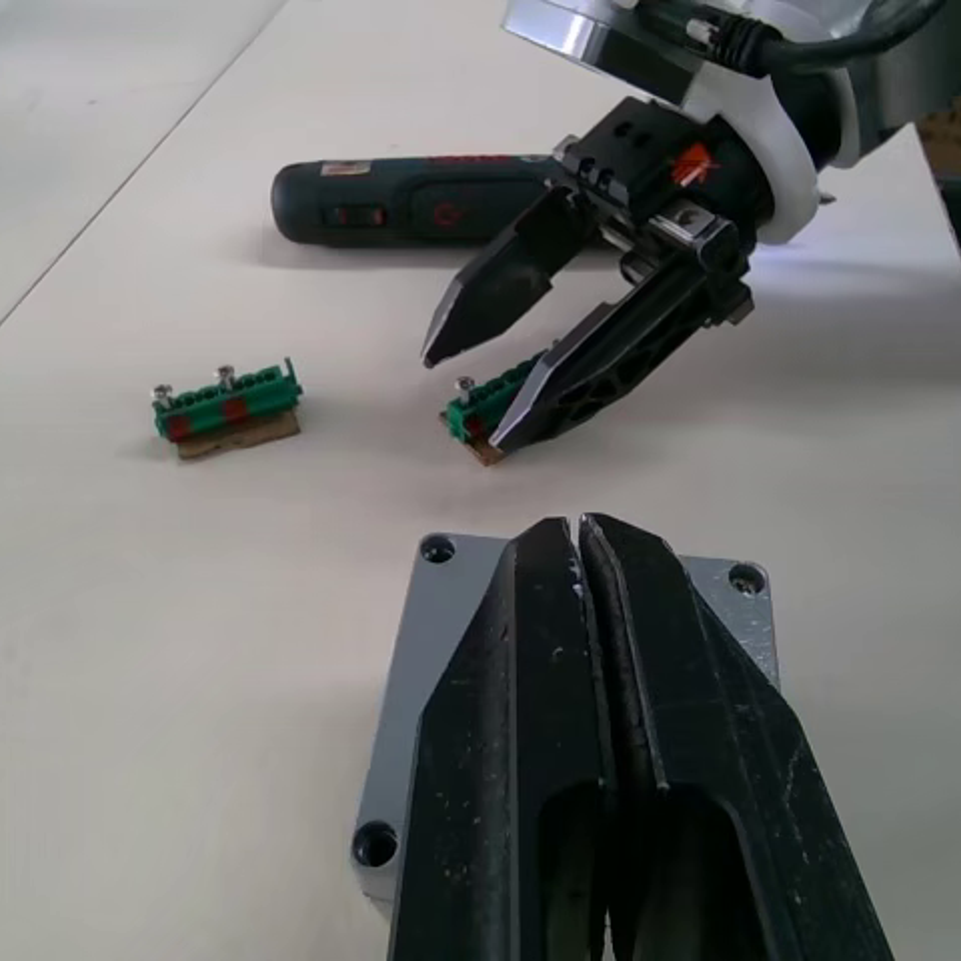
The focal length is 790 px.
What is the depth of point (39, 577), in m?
0.239
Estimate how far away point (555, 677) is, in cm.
6.6
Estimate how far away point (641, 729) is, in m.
0.062
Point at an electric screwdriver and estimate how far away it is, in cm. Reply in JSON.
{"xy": [417, 195], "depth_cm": 31.4}
